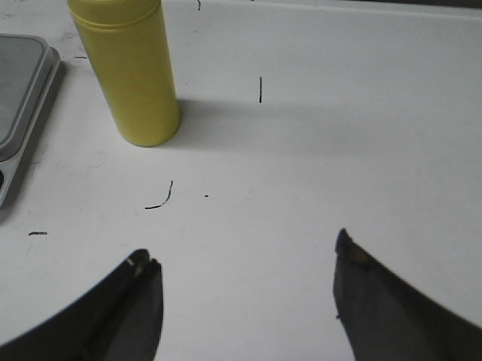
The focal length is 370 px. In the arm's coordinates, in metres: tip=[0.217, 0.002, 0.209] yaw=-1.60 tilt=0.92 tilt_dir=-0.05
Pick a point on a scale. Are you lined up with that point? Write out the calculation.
Scale: at (28, 62)
Going straight down, the gripper lands at: (244, 351)
Offset right in the picture: about -0.210 m
Offset up in the picture: about 0.258 m
Picture right, in the arm's axes = (cos(yaw), sin(yaw)) = (cos(-1.60), sin(-1.60)) = (-0.029, -1.000)
Picture up, in the arm's axes = (-sin(yaw), cos(yaw)) = (1.000, -0.029)
Move = offset right * picture right + offset up * picture up = -0.210 * (-0.029, -1.000) + 0.258 * (1.000, -0.029) = (0.264, 0.203) m
Goal = tip + move = (0.217, 0.002) + (0.264, 0.203) = (0.481, 0.205) m
Distance to move = sqrt(0.264^2 + 0.203^2) = 0.333 m
Lined up (within 0.02 m)? 0.333 >= 0.02, so no
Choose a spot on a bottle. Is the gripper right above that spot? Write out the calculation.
Bottle: at (121, 31)
Going straight down, the gripper lands at: (244, 351)
Offset right in the picture: about -0.079 m
Offset up in the picture: about 0.179 m
Picture right, in the arm's axes = (cos(yaw), sin(yaw)) = (cos(-1.60), sin(-1.60)) = (-0.029, -1.000)
Picture up, in the arm's axes = (-sin(yaw), cos(yaw)) = (1.000, -0.029)
Move = offset right * picture right + offset up * picture up = -0.079 * (-0.029, -1.000) + 0.179 * (1.000, -0.029) = (0.181, 0.074) m
Goal = tip + move = (0.217, 0.002) + (0.181, 0.074) = (0.398, 0.076) m
Distance to move = sqrt(0.181^2 + 0.074^2) = 0.196 m
Lined up (within 0.02 m)? 0.196 >= 0.02, so no
